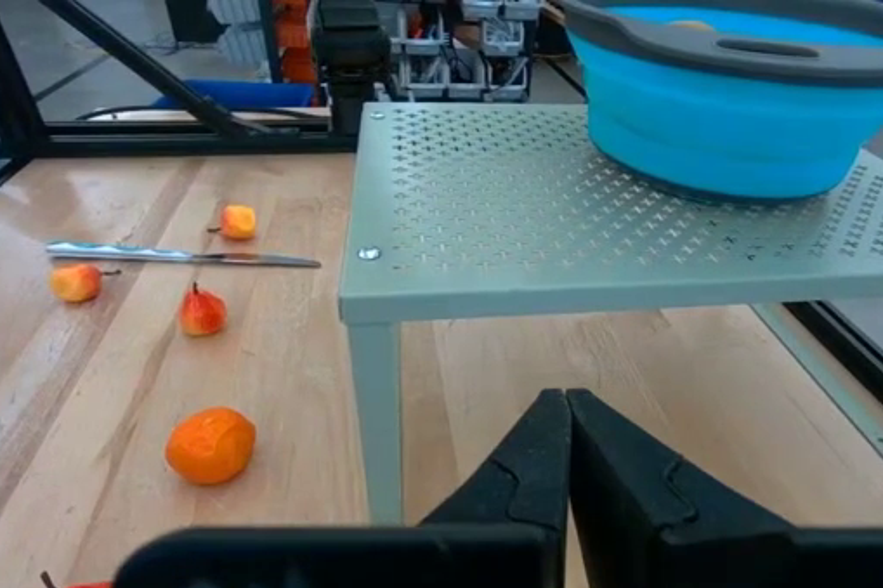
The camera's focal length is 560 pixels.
(1) Suppose the planner mirrors the frame horizontally. Which side, left or right, holds the small orange fruit seen at (x=210, y=448)?
Solution: Right.
(2) In an unaltered print of this photo, which half, right or left, should you tell a friend to check for the part of the blue bowl seen at (x=745, y=127)?
Solution: Right.
(3) Sorting detections by x descending, would the small orange fruit seen at (x=210, y=448) come before or after an object sitting exactly at the image centre?
Solution: After.
